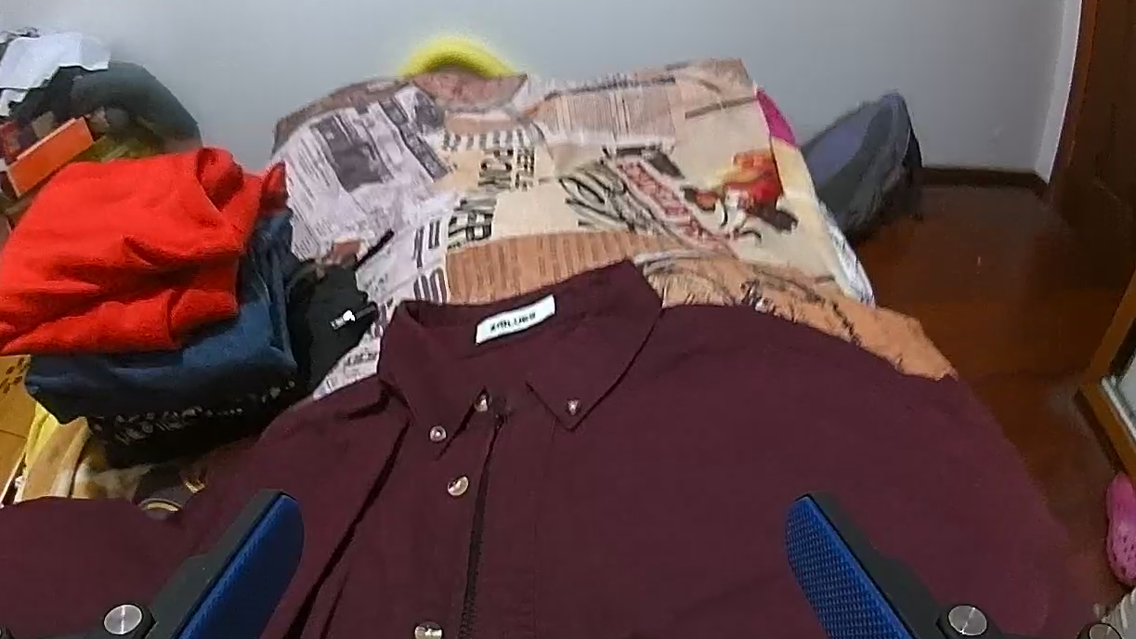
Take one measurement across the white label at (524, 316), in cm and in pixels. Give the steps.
Physical span ≈ 6.0 cm
Edges: (476, 335), (554, 306)
Span in pixels = √((554 - 476)² + (335 - 306)²) = 83 px
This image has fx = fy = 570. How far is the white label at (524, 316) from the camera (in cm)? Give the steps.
Distance from the camera = focal length · physical span / span in pixels = 570 · 6.0 / 83 = 41.2 cm
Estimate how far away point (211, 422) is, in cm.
43.2
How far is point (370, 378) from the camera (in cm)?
40.5
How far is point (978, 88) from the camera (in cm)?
137.5
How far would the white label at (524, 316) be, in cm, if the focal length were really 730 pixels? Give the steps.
Distance from the camera = focal length · physical span / span in pixels = 730 · 6.0 / 83 = 52.8 cm
